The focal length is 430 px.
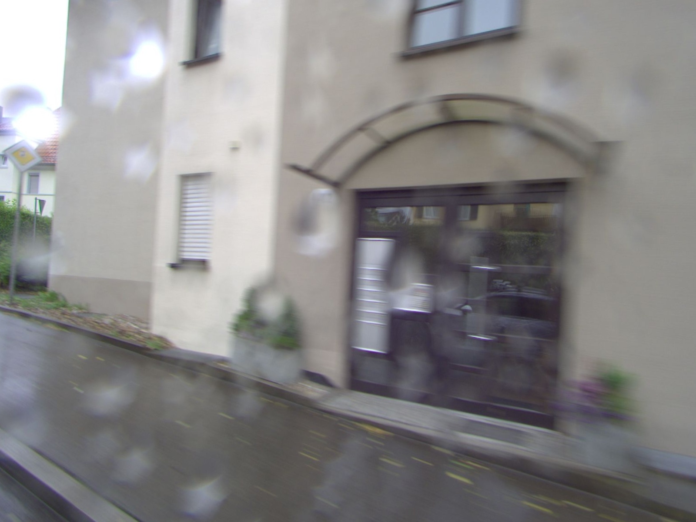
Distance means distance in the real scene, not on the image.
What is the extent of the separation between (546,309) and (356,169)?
654cm

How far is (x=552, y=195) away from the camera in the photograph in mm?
3965

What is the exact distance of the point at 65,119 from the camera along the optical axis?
26.9 feet

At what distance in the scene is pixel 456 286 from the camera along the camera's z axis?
4.31m

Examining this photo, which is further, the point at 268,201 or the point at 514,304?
the point at 514,304

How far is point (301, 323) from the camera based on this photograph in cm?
486

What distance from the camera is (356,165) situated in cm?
470

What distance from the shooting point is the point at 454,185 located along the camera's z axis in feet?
14.0

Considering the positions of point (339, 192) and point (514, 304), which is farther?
point (514, 304)

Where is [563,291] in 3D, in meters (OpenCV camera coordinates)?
(1.93, 0.27, 3.89)

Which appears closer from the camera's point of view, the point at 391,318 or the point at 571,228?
the point at 571,228

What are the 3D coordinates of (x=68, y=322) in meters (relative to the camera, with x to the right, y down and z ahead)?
(-4.20, 0.90, 6.34)

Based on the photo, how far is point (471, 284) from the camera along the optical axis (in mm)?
6787

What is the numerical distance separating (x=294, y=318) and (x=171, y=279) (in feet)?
7.31

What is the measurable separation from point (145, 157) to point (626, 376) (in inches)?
282

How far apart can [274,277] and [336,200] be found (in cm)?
117

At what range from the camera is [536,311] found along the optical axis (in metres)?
9.39

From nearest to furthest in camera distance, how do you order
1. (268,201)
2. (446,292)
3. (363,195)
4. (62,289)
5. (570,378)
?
(570,378) < (446,292) < (363,195) < (268,201) < (62,289)

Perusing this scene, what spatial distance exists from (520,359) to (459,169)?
4.64 metres

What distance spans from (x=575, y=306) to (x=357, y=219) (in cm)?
230

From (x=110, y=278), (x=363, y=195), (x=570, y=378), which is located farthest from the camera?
(x=110, y=278)

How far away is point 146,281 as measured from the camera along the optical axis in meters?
6.92

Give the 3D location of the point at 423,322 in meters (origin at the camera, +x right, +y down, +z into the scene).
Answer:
(0.77, 0.61, 4.40)
